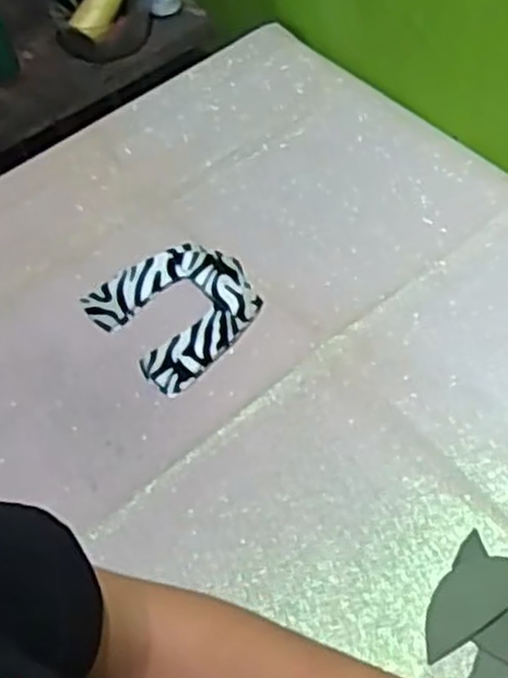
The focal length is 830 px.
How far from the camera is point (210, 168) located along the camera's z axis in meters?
0.896

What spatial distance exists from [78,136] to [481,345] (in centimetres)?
51.0

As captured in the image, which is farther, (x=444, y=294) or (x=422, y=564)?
(x=444, y=294)

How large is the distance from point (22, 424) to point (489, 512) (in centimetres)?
40.1

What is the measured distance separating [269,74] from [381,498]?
21.77 inches

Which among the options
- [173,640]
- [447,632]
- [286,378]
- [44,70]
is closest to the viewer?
[173,640]

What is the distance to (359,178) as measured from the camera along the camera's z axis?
86.5cm

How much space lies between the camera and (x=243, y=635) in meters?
0.384

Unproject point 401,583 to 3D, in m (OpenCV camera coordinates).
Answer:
(0.108, 0.178, 0.598)

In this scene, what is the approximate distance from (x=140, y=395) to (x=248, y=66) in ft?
1.505

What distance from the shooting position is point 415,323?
0.743 m

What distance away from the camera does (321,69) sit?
975mm

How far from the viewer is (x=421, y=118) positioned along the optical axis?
900 millimetres

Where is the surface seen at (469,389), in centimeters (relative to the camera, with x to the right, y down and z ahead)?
(18.1, 4.3, 68.7)

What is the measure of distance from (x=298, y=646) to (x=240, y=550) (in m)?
0.245

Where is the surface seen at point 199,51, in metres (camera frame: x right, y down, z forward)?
(-0.068, -0.358, 1.040)

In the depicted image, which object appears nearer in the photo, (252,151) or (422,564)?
(422,564)

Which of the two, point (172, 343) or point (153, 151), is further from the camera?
point (153, 151)

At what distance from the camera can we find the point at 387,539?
2.030 feet

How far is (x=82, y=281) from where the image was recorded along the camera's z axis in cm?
81.0

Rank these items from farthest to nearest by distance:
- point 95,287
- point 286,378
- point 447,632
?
1. point 95,287
2. point 286,378
3. point 447,632

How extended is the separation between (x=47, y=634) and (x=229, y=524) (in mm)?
370

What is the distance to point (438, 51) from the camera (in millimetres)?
870
